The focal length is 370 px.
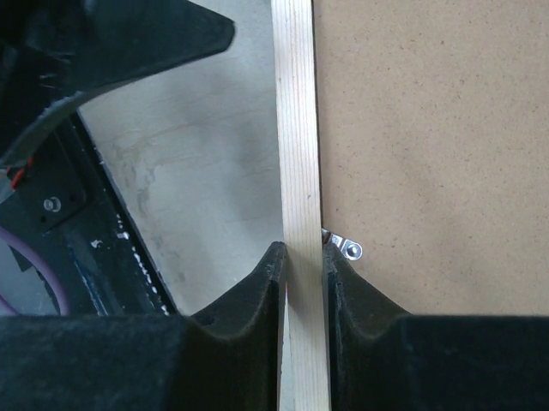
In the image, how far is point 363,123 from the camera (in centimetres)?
16.1

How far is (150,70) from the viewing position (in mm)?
172

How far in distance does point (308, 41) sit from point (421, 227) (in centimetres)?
9.2

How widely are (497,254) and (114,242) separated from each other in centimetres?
28.9

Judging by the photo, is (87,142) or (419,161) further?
(87,142)

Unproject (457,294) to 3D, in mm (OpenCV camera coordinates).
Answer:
(84, 41, 163)

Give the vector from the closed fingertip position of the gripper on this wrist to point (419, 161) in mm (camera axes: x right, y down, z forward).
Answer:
(52, -37, 11)

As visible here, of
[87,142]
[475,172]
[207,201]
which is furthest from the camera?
[87,142]

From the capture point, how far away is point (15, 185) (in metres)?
0.355

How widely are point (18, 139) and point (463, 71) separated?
0.199 meters

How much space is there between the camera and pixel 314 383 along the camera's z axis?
140 millimetres

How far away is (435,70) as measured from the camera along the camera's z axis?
0.162 m

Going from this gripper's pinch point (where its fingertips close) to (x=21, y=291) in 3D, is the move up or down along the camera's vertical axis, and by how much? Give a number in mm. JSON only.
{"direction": "down", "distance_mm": 65}

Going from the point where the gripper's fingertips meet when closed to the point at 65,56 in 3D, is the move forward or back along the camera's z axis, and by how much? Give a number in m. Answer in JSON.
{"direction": "forward", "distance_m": 0.019}

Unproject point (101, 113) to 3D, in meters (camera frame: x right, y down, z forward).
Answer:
(-0.142, -0.076, 0.323)

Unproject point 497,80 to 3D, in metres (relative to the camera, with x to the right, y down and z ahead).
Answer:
(0.103, -0.058, 0.163)

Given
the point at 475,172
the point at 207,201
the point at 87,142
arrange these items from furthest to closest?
1. the point at 87,142
2. the point at 207,201
3. the point at 475,172

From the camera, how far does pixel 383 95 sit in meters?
0.161

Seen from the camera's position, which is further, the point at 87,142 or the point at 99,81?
the point at 87,142

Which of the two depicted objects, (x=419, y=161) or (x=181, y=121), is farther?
(x=181, y=121)

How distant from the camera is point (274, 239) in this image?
27.4cm

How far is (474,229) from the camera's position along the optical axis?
16.1cm

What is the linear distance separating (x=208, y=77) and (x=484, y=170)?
7.99 inches

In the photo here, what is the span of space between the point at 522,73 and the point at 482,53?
0.022 metres

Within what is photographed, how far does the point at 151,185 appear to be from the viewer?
31.1 centimetres

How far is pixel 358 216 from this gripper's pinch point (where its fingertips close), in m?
0.031

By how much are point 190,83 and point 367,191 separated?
183 mm
